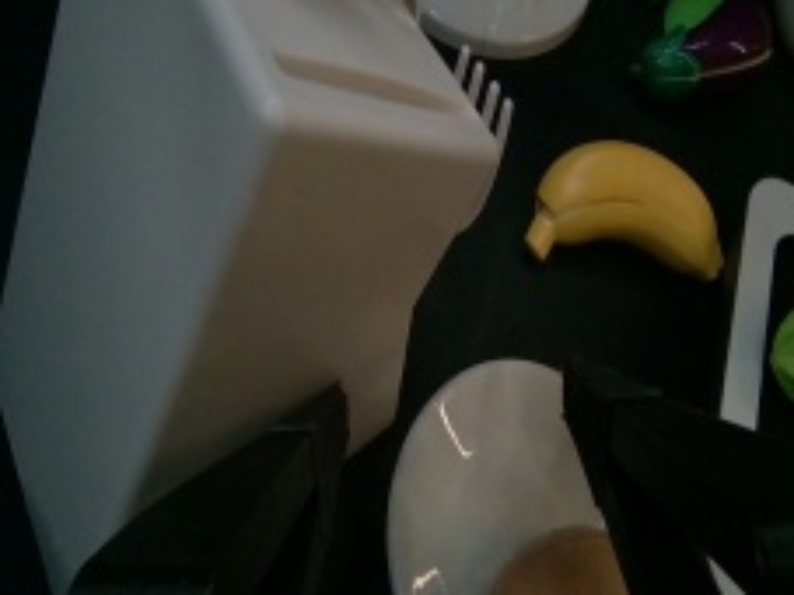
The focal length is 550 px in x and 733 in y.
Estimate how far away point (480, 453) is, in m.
0.200
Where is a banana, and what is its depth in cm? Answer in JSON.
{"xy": [631, 194], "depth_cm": 23.6}
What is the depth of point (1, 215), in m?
0.202
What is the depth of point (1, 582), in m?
0.166
